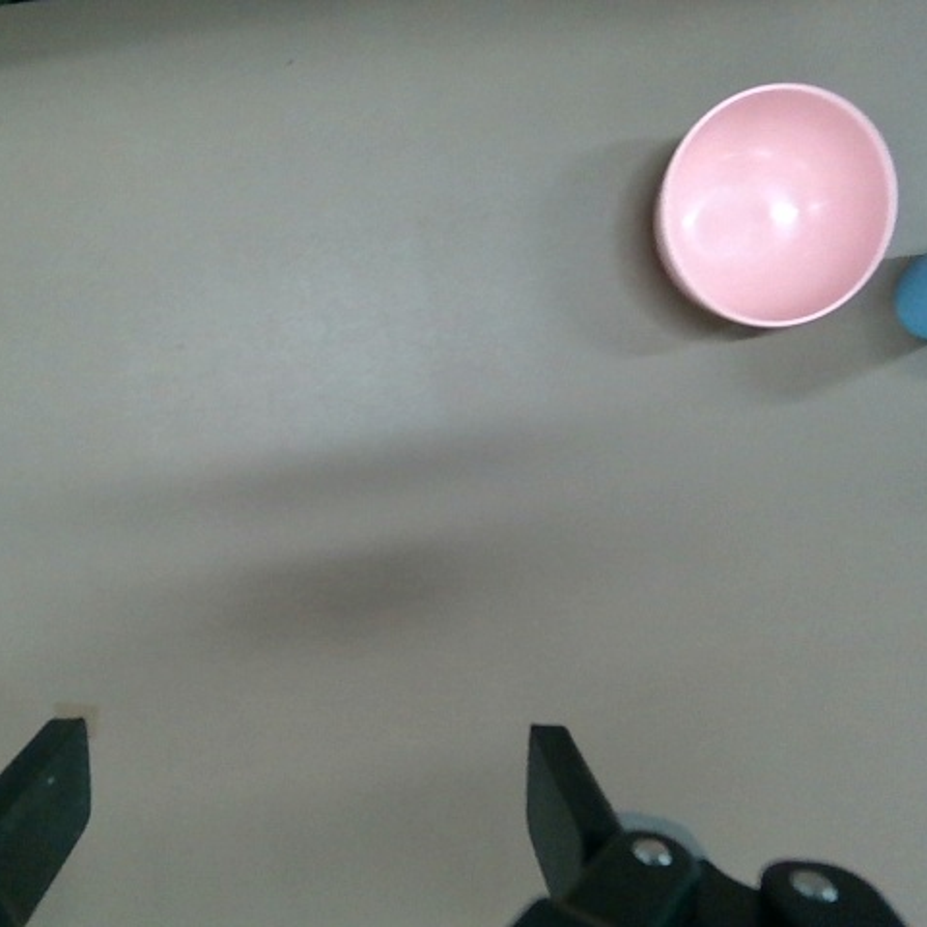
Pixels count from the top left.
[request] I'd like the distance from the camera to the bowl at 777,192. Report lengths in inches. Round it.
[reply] 18 inches
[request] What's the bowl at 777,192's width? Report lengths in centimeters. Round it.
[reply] 13 centimeters
